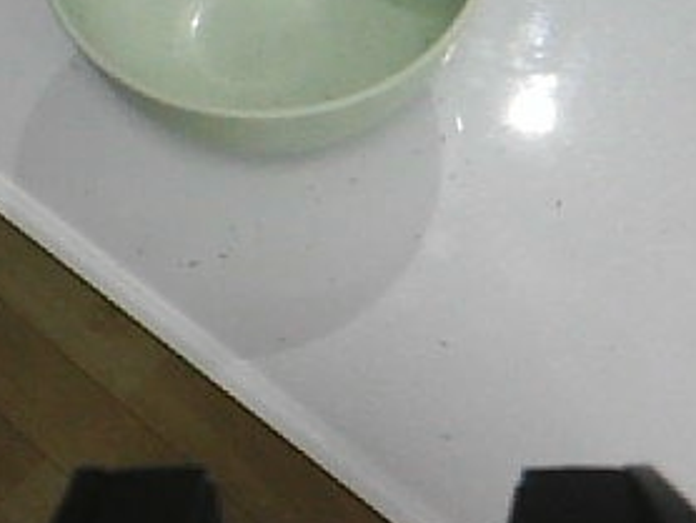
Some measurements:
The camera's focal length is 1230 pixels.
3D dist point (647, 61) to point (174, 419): 31.8 in
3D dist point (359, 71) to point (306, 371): 4.1 in
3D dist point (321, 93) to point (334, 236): 2.0 in
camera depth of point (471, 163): 15.7 in
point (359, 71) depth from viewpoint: 16.0 in
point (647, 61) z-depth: 16.4 in
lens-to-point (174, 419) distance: 45.3 in
